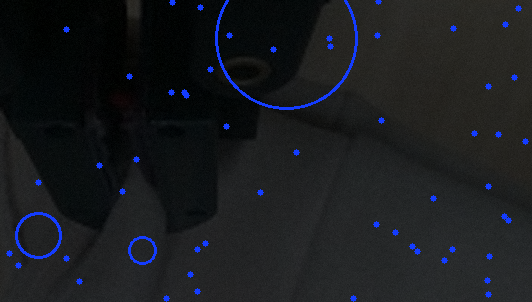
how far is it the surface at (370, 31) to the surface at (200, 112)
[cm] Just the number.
18.7
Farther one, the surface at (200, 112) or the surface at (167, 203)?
surface at (167, 203)
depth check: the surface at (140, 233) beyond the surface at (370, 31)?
No
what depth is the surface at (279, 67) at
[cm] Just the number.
7.3
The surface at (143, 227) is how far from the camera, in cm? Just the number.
10.5
